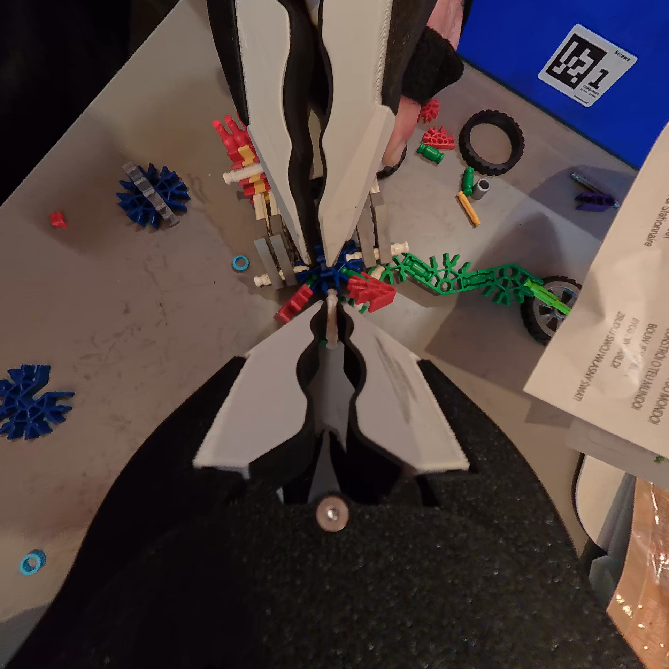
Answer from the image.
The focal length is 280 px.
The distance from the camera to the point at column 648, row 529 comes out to 15 cm.
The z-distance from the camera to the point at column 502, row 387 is 17 cm.
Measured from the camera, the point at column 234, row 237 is 17 cm away.
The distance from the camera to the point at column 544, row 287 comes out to 18 cm.
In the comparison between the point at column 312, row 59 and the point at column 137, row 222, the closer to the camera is the point at column 312, row 59.
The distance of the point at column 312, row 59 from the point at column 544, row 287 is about 18 cm.
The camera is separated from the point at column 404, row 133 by 13 cm.
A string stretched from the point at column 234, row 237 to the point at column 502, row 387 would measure 19 cm.
